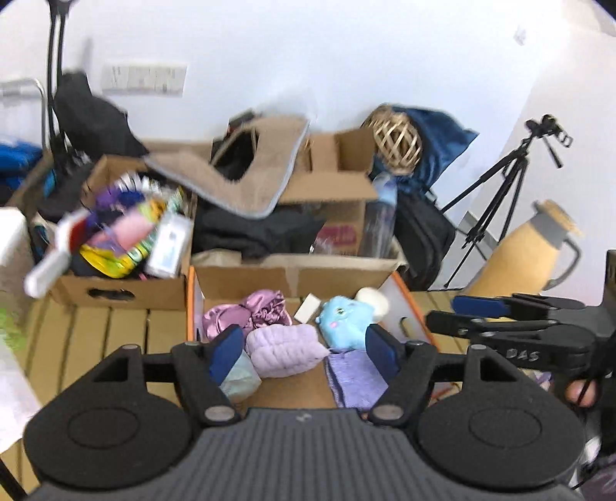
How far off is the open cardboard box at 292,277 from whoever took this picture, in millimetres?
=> Roughly 414 mm.
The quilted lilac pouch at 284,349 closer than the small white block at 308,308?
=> Yep.
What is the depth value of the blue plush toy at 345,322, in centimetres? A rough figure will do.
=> Roughly 40 cm.
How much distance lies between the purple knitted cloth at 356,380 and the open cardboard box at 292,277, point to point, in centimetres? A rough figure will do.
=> Roughly 17 cm.
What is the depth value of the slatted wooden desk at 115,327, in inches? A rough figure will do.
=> Roughly 12 in.
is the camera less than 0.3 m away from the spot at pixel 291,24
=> Nope.
